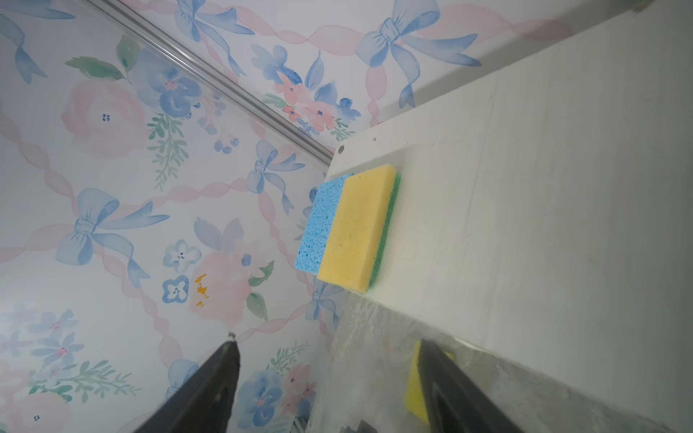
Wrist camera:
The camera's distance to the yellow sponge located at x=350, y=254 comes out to 0.229 metres.
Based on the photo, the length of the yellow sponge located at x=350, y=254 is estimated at 0.115 metres.
